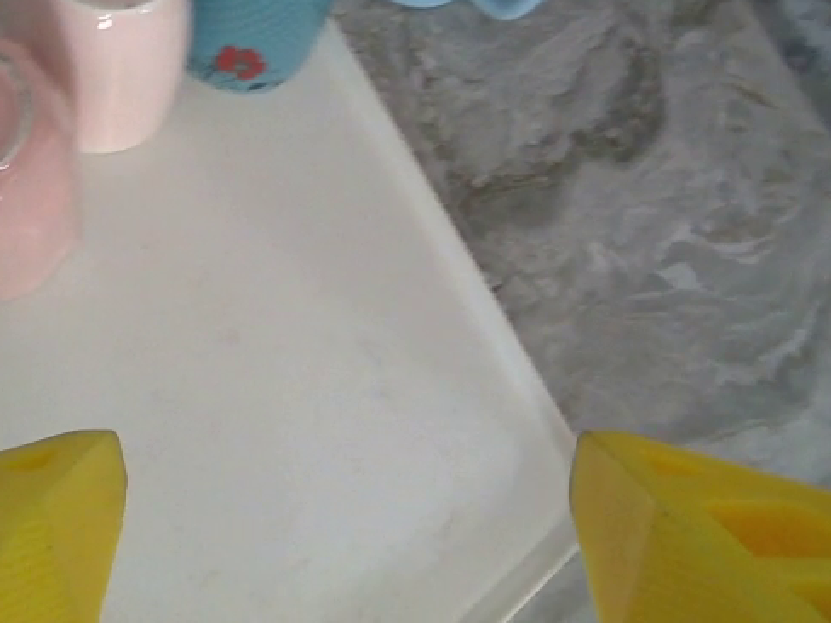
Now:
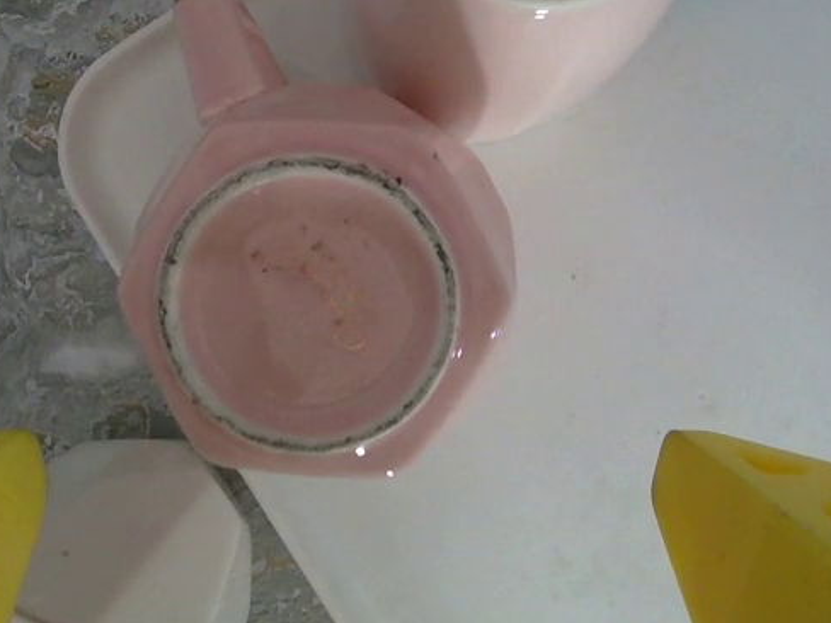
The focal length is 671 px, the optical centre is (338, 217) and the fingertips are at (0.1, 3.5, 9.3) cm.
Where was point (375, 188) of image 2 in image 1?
out of view
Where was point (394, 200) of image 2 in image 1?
[0, 67]
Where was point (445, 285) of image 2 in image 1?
[23, 107]
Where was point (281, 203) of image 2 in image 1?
out of view
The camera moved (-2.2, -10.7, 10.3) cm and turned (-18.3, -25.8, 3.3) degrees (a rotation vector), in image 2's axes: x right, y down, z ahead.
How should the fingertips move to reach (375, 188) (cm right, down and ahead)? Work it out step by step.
Match in image 1: out of view, so can't triangulate
Depth ≈ 10.2 cm
Right of the camera = (x - centre x) · depth / focal length = (375 - 338) · 10.2 / 671 = 0.6 cm
Down from the camera = (y - centre y) · depth / focal length = (188 - 217) · 10.2 / 671 = -0.4 cm
Offset = (right, down, depth) - fingertips = (0.6, -0.4, 10.2) - (0.1, 3.5, 9.3) = (0.5, -3.9, 0.9) cm
Between the fingers? no
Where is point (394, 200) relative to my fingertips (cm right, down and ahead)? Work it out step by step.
Match in image 1: (0, 67)
Lens distortion: small
Without the rotation = (0, 67) rotated by (18.3, 25.8, -3.3) degrees = (296, -140)
Parallax in y = -140 - 200 = -340 px
Pixels from centre = -140 - 217 = -357 px
Depth = (focal length · move down - pixels from centre · move ahead) / parallax = (671 · (-10.7) - (-357) · 10.3) / (-340) = (-7179.7 - (-3677.1)) / (-340) = -3502.6 / (-340) = 10.3 cm
Right of the camera = (x - centre x) · depth / focal length = (394 - 338) · 10.3 / 671 = 0.9 cm
Down from the camera = (y - centre y) · depth / focal length = (200 - 217) · 10.3 / 671 = -0.3 cm
Offset = (right, down, depth) - fingertips = (0.9, -0.3, 10.3) - (0.1, 3.5, 9.3) = (0.8, -3.8, 1.0) cm
Between the fingers? no
